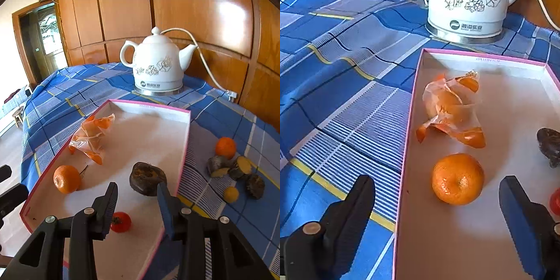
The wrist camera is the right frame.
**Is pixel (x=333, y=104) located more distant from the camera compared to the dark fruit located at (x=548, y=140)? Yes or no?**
yes

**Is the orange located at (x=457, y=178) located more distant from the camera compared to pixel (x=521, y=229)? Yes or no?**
yes

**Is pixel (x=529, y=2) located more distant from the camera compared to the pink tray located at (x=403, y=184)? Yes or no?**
yes

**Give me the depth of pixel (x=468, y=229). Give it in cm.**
18.7

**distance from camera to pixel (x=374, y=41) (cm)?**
38.6

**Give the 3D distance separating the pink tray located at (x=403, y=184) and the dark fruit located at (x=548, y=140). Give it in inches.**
5.6

